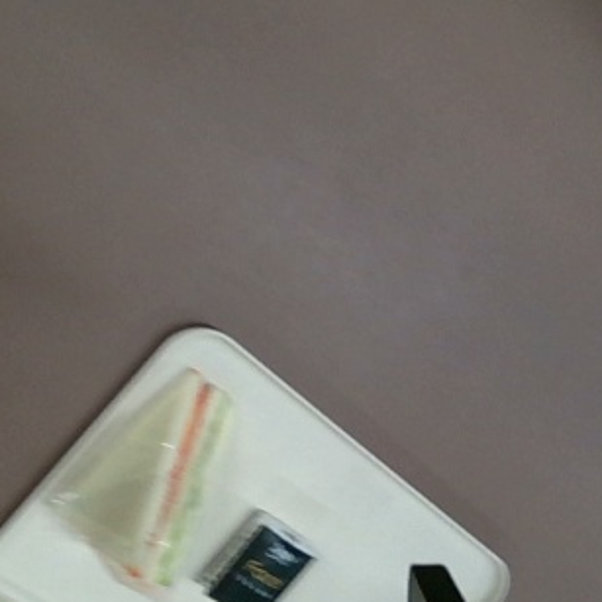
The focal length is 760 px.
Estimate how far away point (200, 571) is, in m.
0.600
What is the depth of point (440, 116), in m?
0.548
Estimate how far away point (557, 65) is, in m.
0.558
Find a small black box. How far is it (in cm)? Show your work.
Pixel: (265, 557)
Opposite edges: (228, 545), (283, 589)
Span in pixels = √((283 - 228)² + (589 - 545)²) = 70 px
Real span ≈ 5.7 cm
Depth = focal length × real span / span in pixels = 760 × 5.7 / 70 = 61.9 cm
